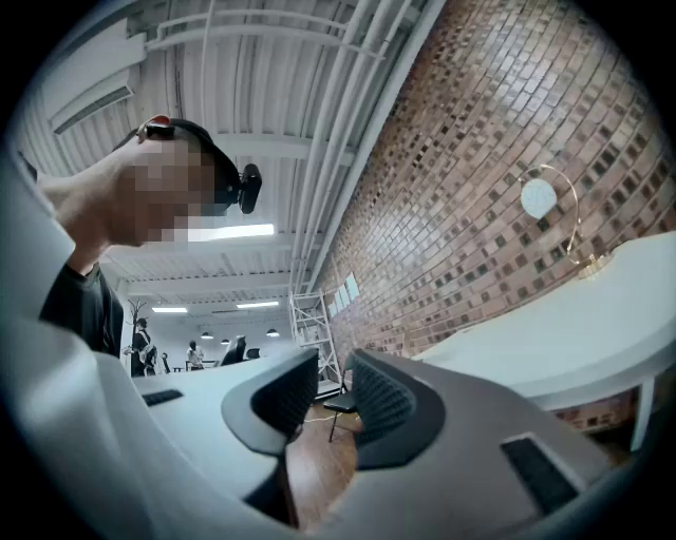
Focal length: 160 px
From the lens, the surface at <298, 170> is about 1.9 m away.
The surface at <256, 311> sits 4.6 m from the camera.
The surface at <297, 355> lies at roughly 0.1 m from the camera.
In camera coordinates, the surface at <198, 300> has a depth of 4.0 m.
In this image, the depth of the surface at <411, 268> is roughly 1.0 m.
The estimated depth of the surface at <202, 280> from the camera is 3.4 m.
